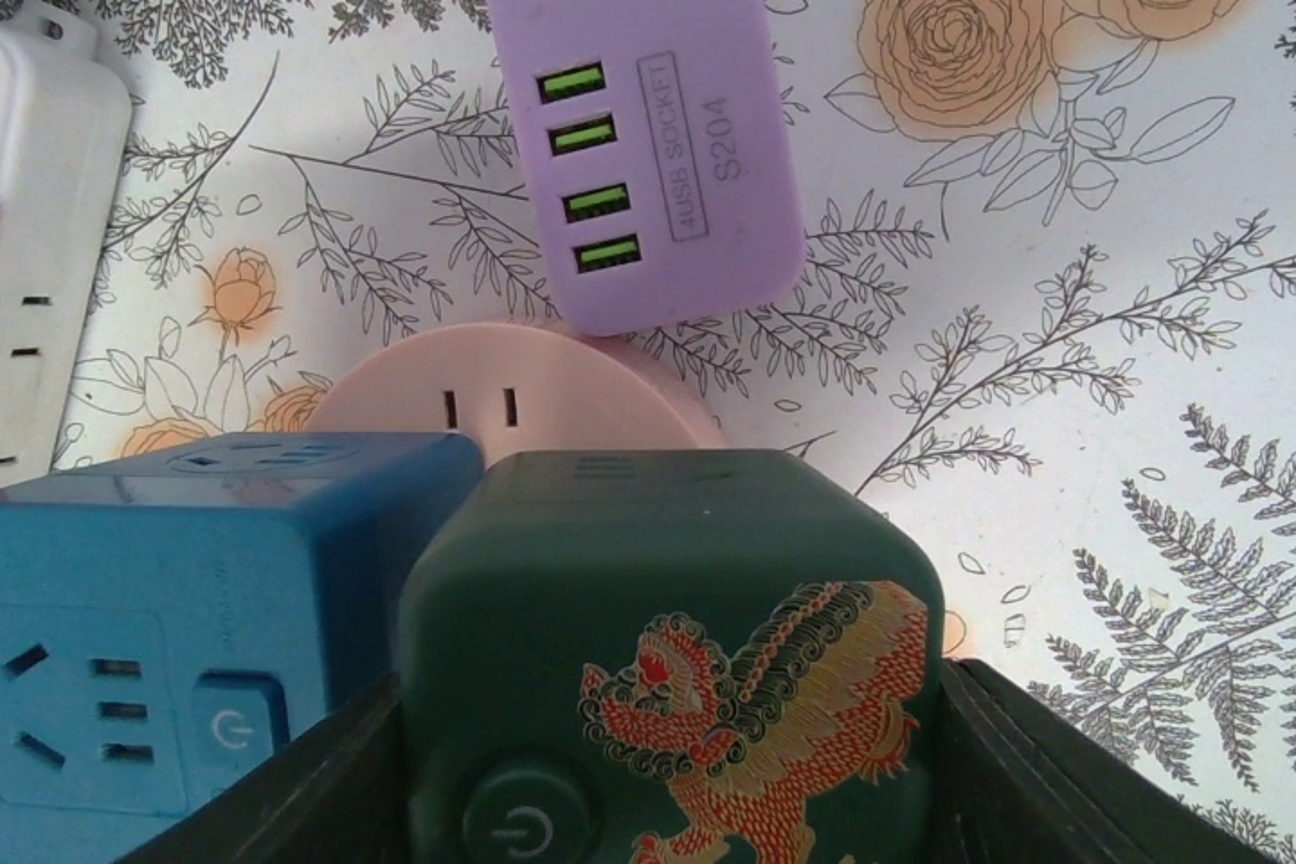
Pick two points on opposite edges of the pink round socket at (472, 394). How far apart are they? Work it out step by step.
Real size ≈ 7.4 cm
Endpoints: (317, 406), (678, 379)
Size in the image = √((678 − 317)² + (406 − 379)²) = 362 px
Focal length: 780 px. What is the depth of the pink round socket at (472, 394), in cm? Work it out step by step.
Distance = focal length × real size / size in the image = 780 × 7.4 / 362 = 15.9 cm
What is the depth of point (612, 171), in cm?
14.1
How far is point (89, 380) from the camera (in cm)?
19.8
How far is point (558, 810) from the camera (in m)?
0.075
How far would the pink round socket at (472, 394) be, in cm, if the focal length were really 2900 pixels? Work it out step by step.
Distance = focal length × real size / size in the image = 2900 × 7.4 / 362 = 59.3 cm
